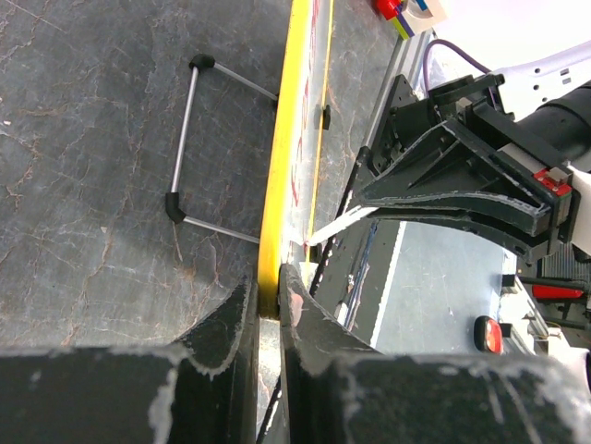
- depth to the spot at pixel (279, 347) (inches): 3.0
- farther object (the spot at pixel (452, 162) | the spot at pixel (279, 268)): spot at pixel (452, 162)
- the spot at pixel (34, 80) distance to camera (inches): 10.1
